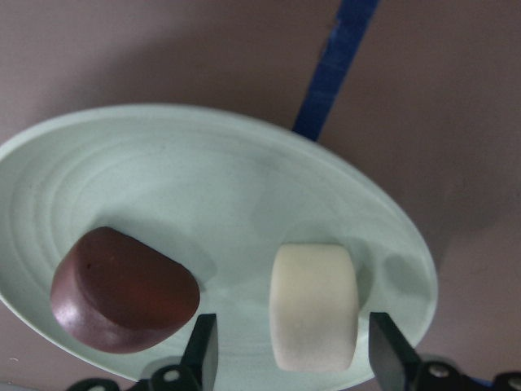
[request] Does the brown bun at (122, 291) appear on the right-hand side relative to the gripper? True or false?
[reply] false
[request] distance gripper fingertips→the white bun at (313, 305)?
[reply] around 22 mm
